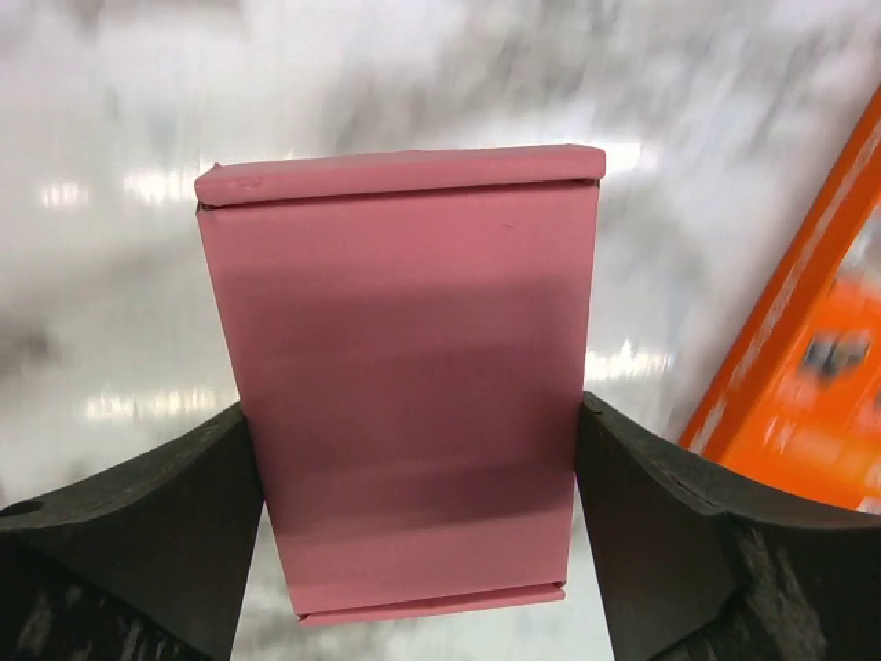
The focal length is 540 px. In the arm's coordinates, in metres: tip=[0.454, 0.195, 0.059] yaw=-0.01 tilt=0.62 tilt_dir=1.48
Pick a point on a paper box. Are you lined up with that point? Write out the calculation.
Paper box: pixel (399, 372)
Spot straight below the gripper: (422, 404)
Offset right in the picture ≈ -0.004 m
Offset up in the picture ≈ 0.017 m
Picture right, in the arm's axes = (cos(yaw), sin(yaw)) = (cos(-0.01), sin(-0.01)) = (1.000, -0.010)
Picture up, in the arm's axes = (-sin(yaw), cos(yaw)) = (0.010, 1.000)
Move = offset right × picture right + offset up × picture up = -0.004 × (1.000, -0.010) + 0.017 × (0.010, 1.000) = (-0.004, 0.017) m
New position = tip + move = (0.454, 0.195) + (-0.004, 0.017) = (0.450, 0.212) m
Distance to move = √((-0.004)² + 0.017²) = 0.017 m
Lined up (within 0.02 m)? 0.017 < 0.02, so yes
